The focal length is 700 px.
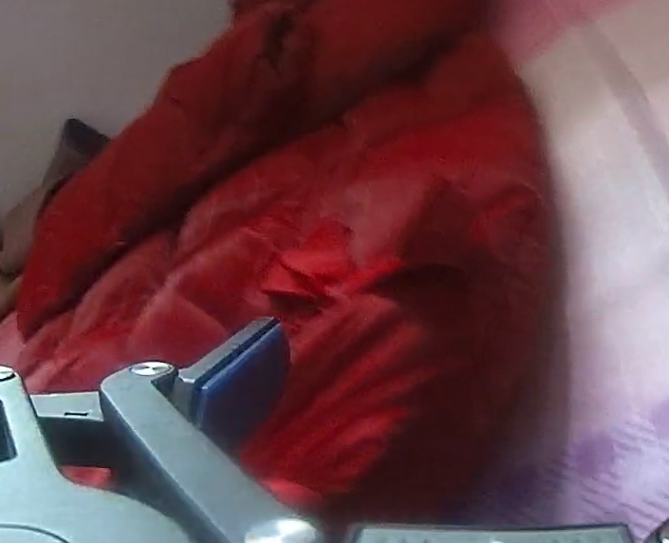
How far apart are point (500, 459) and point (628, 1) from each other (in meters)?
0.250

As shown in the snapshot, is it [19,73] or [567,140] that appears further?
[19,73]

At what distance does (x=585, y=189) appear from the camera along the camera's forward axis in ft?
0.837

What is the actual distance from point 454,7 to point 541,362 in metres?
0.269

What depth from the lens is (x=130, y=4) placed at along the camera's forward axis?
2.433 ft

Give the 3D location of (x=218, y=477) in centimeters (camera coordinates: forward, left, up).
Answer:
(7.5, 1.3, -2.2)

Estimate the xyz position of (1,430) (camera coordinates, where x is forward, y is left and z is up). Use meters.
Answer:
(0.088, 0.046, -0.022)

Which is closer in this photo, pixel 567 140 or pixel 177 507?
pixel 177 507

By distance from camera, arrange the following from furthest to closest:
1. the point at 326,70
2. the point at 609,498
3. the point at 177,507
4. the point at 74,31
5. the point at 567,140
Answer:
the point at 74,31 → the point at 326,70 → the point at 567,140 → the point at 609,498 → the point at 177,507

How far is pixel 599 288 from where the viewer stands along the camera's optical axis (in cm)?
21.6

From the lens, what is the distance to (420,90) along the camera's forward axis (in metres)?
0.387

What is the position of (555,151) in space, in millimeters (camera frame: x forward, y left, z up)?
(287, -92, 50)

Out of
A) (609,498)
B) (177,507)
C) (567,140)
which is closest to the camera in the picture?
(177,507)

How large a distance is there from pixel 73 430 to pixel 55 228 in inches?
19.42

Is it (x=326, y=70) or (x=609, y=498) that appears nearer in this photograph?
(x=609, y=498)

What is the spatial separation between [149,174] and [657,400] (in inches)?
15.21

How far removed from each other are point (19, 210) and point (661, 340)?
886mm

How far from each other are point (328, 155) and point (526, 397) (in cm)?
23.0

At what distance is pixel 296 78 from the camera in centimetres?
43.9

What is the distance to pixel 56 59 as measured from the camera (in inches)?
31.97

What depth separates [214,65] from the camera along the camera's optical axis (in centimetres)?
46.0

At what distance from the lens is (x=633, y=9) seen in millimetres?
315

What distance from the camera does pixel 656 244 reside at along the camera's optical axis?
8.39 inches
